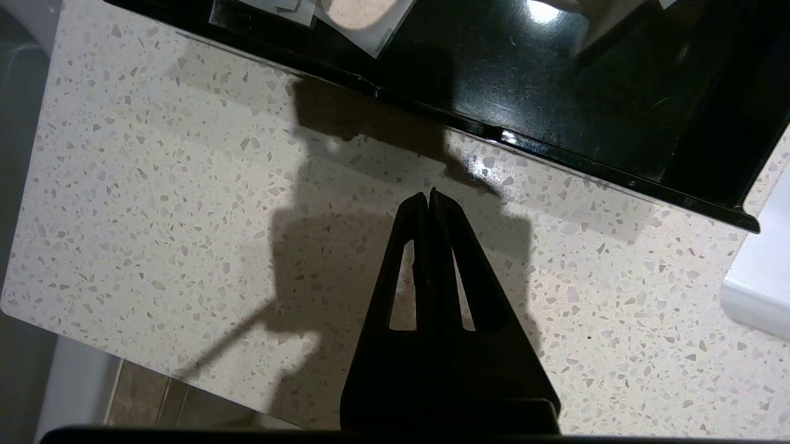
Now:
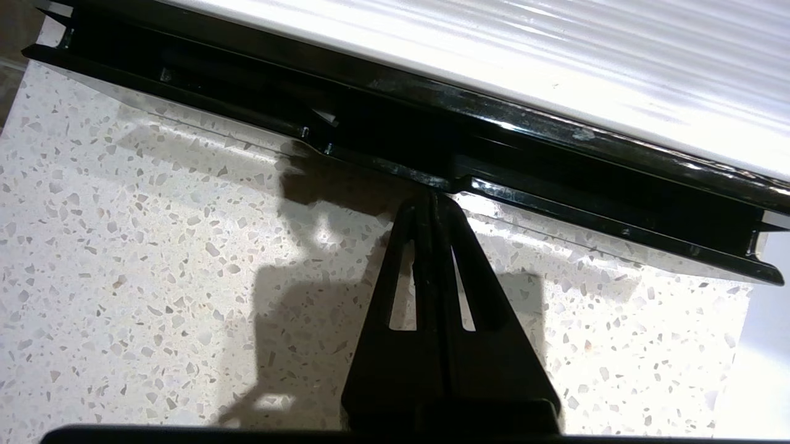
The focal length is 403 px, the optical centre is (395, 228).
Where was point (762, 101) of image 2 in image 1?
out of view
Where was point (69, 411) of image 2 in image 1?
[197, 95]
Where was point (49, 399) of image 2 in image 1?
[178, 84]
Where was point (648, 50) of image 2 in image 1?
out of view
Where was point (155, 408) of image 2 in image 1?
[275, 95]
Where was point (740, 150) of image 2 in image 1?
out of view
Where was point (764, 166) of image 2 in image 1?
out of view
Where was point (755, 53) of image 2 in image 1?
out of view
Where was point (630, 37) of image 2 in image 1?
out of view
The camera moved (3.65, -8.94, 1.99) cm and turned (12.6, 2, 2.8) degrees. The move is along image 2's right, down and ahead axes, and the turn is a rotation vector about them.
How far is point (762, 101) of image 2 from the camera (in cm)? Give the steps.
Match in image 1: out of view, so can't triangulate
Depth by eye ≈ 9.6 cm
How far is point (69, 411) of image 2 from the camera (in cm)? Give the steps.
Match in image 1: (197, 95)
Lens distortion: small
Corrected for the turn = (197, 95) rotated by (-12.6, -2, -2.8) degrees = (184, 196)
Parallax in y = 196 − 411 = -215 px
Pixels from centre = 196 − 228 = -32 px
Depth = (focal length × move down − pixels from centre × move ahead) ÷ parallax = (403 × (-8.94) − (-32) × 1.99) ÷ (-215) = (-3602.82 − (-63.68)) ÷ (-215) = -3539.14 ÷ (-215) = 16.5 cm
